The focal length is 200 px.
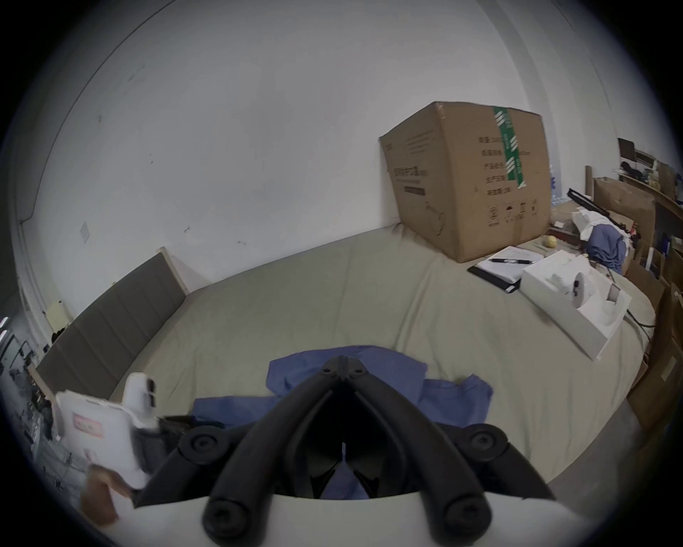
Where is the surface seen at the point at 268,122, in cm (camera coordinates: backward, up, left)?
(-82.0, 79.2, 38.3)

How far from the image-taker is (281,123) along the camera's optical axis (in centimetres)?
83.2

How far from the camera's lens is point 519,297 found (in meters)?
0.366

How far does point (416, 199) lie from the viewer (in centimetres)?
77.8

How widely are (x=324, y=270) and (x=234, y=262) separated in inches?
26.52

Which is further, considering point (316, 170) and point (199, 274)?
point (199, 274)

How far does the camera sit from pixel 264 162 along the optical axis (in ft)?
3.009

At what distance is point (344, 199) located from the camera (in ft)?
3.435

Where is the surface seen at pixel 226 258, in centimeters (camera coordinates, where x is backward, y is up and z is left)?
(-112.1, 9.7, 70.7)

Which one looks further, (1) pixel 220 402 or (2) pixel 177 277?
(2) pixel 177 277

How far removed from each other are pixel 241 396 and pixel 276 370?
10.2cm

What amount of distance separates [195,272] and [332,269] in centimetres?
100.2

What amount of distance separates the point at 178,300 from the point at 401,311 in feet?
4.434

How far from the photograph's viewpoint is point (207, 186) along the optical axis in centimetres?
92.4

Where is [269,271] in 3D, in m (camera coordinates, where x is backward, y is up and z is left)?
(-0.998, 0.013, 0.369)

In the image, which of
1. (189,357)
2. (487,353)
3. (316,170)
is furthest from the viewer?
(316,170)

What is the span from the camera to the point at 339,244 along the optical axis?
1.042 metres

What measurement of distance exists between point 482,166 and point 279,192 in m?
0.938

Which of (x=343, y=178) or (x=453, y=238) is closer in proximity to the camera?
(x=453, y=238)

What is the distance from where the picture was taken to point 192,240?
41.11 inches

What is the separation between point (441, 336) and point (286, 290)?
565 millimetres

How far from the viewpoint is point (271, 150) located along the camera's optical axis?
894 mm

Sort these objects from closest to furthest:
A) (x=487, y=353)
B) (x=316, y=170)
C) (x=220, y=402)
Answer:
(x=487, y=353) < (x=220, y=402) < (x=316, y=170)
